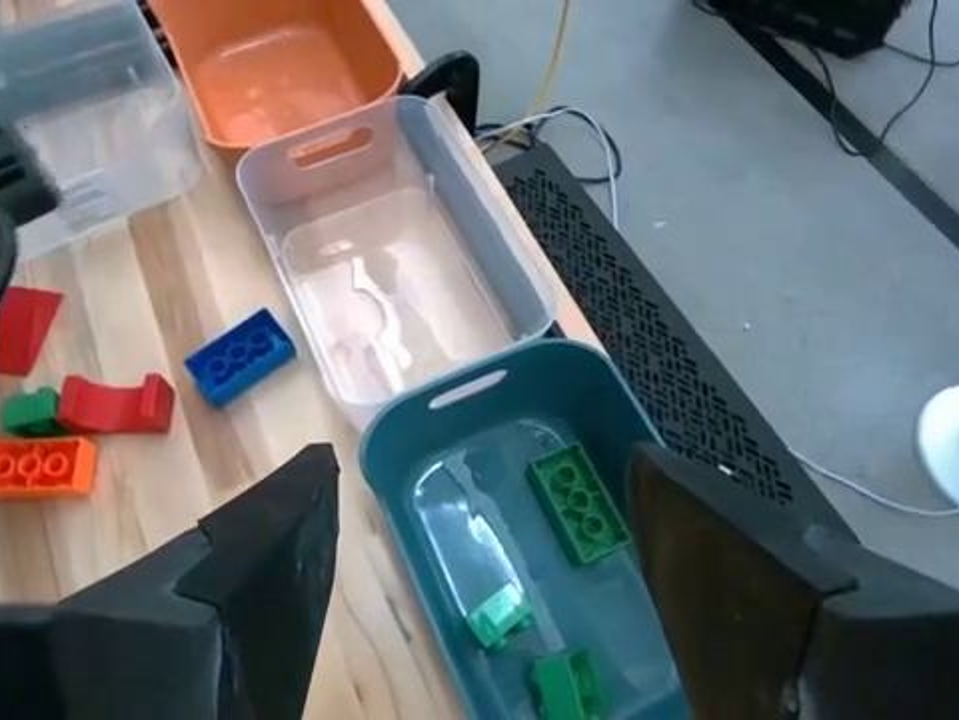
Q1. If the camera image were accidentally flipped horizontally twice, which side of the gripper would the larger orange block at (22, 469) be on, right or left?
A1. Left.

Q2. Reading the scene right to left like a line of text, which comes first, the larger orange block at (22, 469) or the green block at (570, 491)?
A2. The green block.

